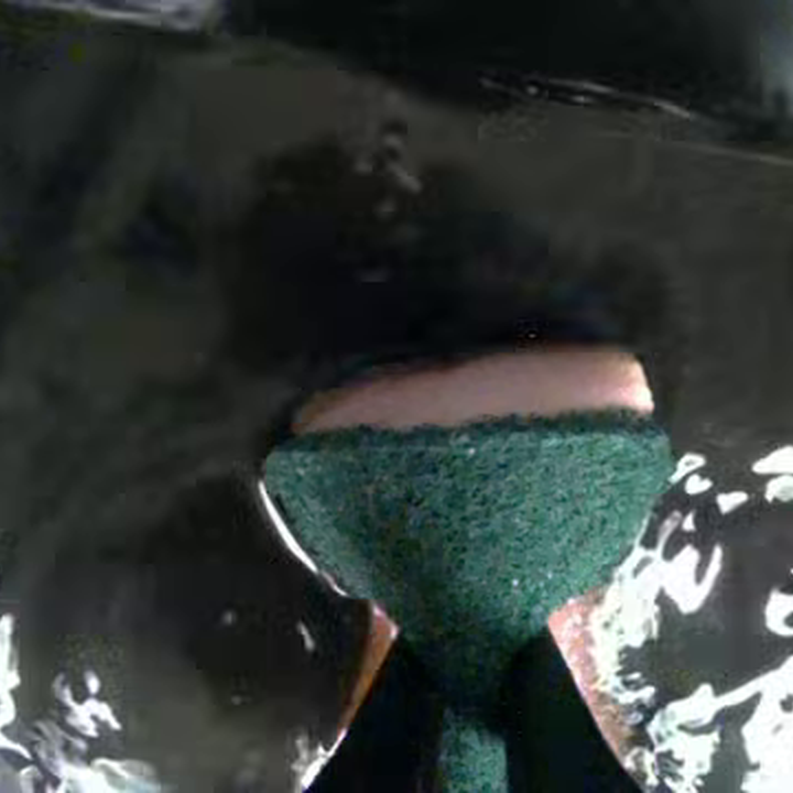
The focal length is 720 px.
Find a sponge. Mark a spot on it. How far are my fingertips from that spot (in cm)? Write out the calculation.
Where the fingertips would meet: at (474, 651), depth ~ 9.5 cm
Sponge: at (468, 496), depth ~ 8.1 cm
Ahead = object depth - fingertip depth = 8.1 - 9.5 = -1.4 cm
Right of the fingertips ~ -0.1 cm
Down from the fingertips ~ -2.3 cm
Total distance = sqrt(ahead**2 + right**2 + down**2) = sqrt((-1.4)**2 + (-0.1)**2 + (-2.3)**2) = 2.7 cm
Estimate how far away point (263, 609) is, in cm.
10.1
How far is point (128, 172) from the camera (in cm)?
8.8
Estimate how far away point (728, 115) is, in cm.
9.6
